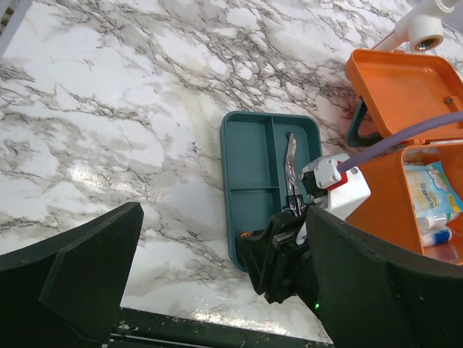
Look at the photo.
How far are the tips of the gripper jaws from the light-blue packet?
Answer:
17.5in.
